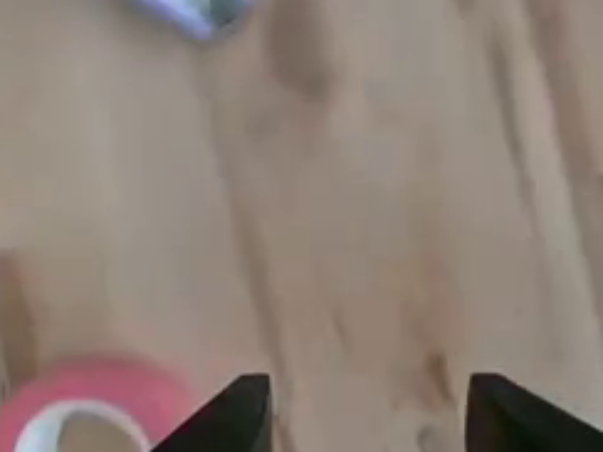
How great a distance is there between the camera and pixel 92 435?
9.09 inches

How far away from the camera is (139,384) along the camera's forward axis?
0.227 meters

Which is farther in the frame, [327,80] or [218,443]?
[327,80]

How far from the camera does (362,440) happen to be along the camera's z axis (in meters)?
0.232

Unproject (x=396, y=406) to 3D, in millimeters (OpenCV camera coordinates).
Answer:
(28, 52, 230)

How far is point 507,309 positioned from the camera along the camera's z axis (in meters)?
0.226

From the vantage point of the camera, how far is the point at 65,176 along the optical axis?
0.244m

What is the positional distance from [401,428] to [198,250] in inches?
3.11

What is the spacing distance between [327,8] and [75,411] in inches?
5.32

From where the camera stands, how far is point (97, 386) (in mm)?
221

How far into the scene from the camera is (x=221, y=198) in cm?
23.7

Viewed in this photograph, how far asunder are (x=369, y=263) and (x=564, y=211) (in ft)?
0.185

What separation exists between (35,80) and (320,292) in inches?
4.23

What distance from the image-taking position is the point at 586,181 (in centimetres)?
22.3

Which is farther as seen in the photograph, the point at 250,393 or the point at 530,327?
the point at 530,327

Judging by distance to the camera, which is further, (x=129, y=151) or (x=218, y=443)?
(x=129, y=151)

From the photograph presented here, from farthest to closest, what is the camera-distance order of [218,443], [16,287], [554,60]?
[16,287] > [554,60] > [218,443]

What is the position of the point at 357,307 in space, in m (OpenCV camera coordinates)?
(0.016, 0.024, 0.232)

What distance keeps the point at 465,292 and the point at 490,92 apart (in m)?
0.057

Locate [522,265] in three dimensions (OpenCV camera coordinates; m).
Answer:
(0.062, 0.011, 0.226)

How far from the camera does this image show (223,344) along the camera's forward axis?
0.778 ft

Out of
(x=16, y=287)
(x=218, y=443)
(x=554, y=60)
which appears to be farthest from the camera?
(x=16, y=287)
